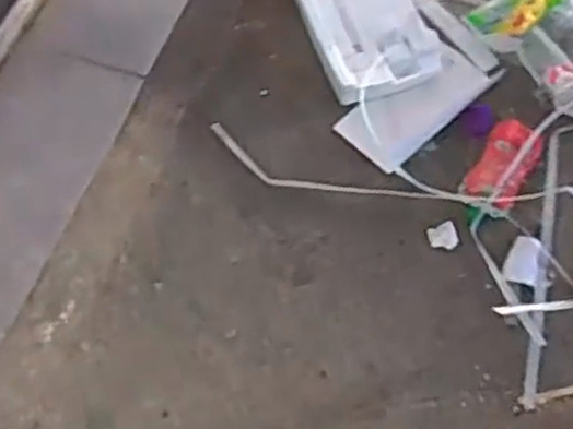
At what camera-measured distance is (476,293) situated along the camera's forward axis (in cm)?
137.0

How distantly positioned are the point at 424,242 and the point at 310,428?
367 millimetres

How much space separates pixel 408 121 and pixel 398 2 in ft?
0.908

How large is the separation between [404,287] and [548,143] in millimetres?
384

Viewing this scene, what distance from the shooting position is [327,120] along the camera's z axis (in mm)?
1506

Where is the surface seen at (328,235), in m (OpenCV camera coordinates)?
(0.078, 0.033, 1.427)

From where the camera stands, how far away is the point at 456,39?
60.66 inches

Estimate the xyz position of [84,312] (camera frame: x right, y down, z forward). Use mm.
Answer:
(-332, 158, 1384)

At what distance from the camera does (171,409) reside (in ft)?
4.360

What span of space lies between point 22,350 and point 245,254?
0.391m

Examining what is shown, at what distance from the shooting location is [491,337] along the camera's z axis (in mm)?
1342

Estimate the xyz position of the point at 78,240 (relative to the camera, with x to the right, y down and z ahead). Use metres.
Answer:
(-0.358, 0.040, 1.429)

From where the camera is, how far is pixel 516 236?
1394 mm

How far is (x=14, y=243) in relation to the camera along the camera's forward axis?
139.7cm

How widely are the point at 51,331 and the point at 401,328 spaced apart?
580mm

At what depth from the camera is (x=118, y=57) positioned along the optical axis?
5.065 ft

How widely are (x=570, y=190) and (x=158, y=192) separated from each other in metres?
0.744

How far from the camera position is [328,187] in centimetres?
146.4
